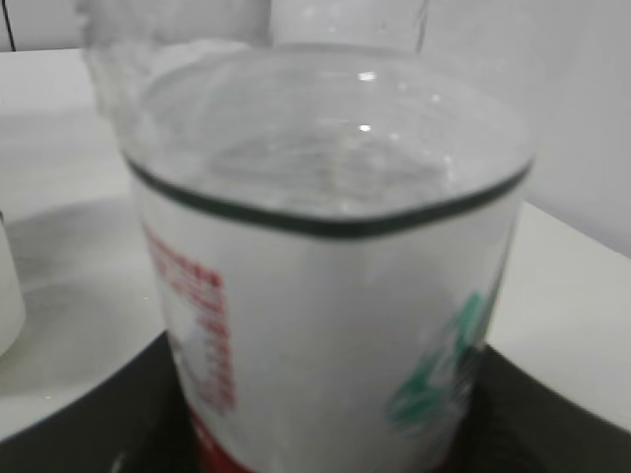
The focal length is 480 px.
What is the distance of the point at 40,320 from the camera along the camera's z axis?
213mm

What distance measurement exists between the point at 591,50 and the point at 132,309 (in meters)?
0.28

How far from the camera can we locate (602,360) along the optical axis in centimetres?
20.1

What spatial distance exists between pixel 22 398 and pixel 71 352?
0.081 ft

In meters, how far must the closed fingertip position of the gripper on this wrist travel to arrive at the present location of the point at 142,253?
0.17

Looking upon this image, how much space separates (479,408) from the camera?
71 mm

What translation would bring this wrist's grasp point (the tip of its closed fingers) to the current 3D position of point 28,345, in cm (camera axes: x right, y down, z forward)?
(-11.8, 2.7, 8.0)

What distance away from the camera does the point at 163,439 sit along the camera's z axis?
0.07 m

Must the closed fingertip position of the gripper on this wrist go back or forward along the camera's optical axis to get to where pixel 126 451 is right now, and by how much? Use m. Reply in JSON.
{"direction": "back", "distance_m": 0.061}

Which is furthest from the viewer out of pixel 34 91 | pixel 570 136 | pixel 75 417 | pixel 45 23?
pixel 45 23

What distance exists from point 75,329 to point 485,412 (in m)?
0.19

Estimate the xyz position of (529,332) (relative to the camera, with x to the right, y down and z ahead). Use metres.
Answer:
(0.094, 0.050, 0.215)

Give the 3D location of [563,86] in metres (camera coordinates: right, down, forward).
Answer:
(0.150, -0.081, 0.298)

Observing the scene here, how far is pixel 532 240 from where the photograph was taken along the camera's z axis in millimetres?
287

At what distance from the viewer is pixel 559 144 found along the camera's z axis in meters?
0.31

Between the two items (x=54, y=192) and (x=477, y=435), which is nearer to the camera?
(x=477, y=435)

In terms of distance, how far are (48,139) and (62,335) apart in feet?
0.91

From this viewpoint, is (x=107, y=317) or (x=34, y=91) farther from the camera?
(x=34, y=91)

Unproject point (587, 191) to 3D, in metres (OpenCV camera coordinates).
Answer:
(0.165, -0.017, 0.300)

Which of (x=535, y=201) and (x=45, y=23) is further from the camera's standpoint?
(x=45, y=23)

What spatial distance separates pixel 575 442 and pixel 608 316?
0.642ft

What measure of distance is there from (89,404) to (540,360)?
18.1cm

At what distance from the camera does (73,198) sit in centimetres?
31.8

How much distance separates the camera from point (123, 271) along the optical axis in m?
0.25

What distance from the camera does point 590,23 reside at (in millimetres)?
278

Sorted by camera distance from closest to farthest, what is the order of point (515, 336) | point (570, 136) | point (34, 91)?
point (515, 336) → point (570, 136) → point (34, 91)

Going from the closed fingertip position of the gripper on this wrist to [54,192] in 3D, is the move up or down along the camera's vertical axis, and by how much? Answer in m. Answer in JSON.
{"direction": "up", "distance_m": 0.043}
